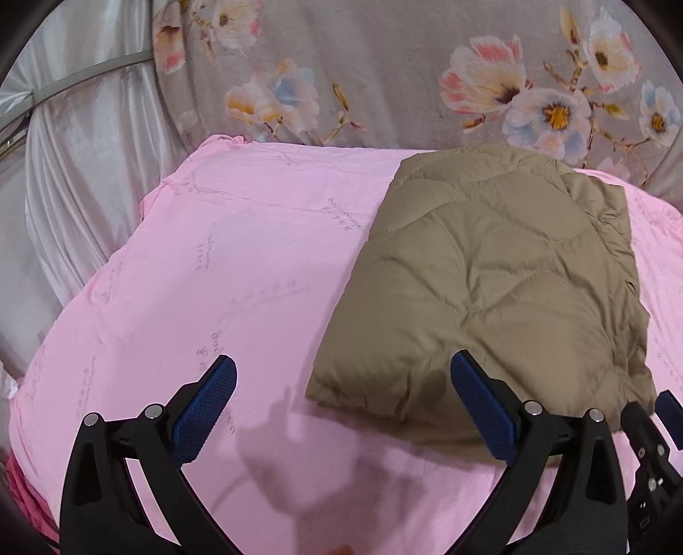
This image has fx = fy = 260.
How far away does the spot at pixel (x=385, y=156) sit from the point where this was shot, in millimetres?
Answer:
489 millimetres.
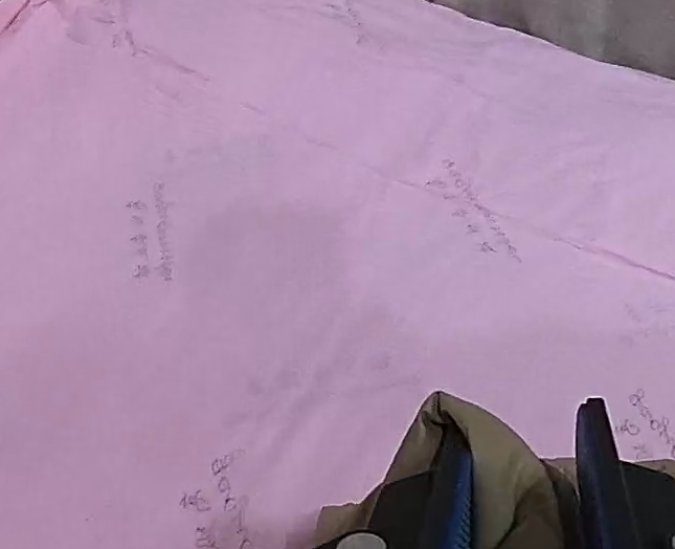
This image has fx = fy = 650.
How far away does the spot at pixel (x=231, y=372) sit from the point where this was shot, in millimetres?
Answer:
341 millimetres.
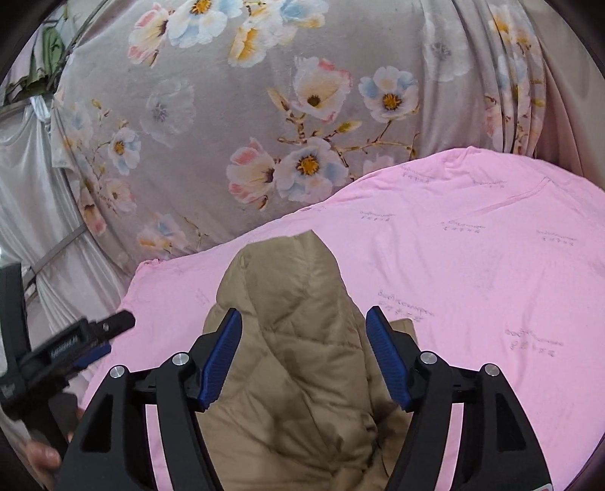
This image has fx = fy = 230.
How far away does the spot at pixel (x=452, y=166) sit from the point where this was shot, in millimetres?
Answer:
536 millimetres.
